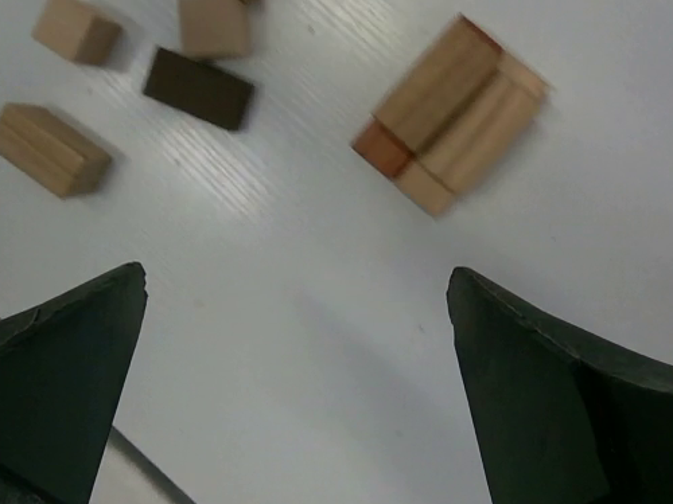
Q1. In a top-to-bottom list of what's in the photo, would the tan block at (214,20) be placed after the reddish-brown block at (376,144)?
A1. no

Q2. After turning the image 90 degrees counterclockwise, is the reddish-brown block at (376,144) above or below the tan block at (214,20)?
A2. above

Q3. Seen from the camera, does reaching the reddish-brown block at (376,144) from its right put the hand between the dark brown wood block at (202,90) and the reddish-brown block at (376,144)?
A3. no

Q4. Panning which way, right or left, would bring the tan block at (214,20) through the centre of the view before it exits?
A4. left

